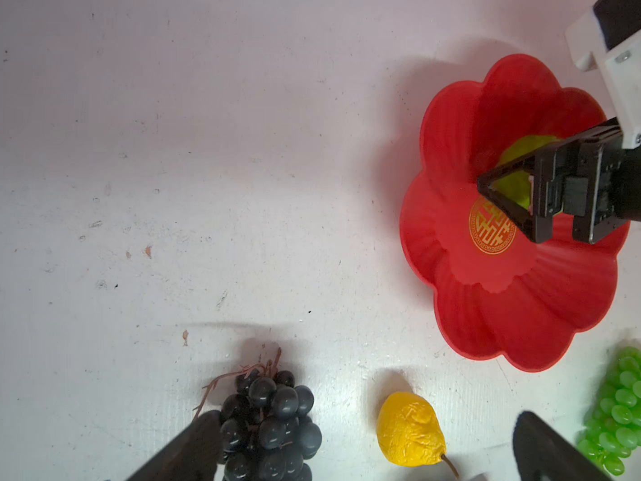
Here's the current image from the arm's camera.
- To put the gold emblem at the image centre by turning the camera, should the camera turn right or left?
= right
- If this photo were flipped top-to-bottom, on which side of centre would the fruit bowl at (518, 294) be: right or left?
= right
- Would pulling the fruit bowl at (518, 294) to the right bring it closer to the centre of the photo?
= no
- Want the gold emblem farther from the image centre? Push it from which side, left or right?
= left
